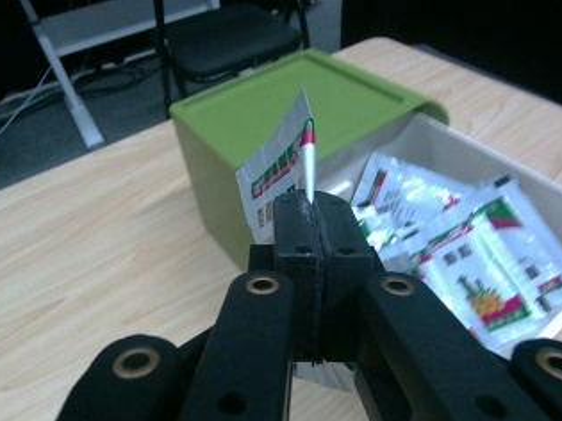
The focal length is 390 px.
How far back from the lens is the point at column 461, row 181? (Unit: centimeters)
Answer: 26cm.
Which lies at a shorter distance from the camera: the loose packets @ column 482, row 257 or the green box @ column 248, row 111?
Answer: The loose packets.
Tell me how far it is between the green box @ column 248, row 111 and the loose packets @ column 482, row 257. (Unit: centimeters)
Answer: 18cm.
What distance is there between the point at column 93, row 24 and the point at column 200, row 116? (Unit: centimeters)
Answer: 158cm.
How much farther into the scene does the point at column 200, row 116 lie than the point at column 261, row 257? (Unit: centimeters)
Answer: 18cm.
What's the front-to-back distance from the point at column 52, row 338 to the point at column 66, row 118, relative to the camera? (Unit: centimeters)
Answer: 135cm.
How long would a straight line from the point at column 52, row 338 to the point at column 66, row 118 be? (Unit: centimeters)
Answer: 163cm.
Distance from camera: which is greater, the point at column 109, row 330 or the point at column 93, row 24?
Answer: The point at column 93, row 24.
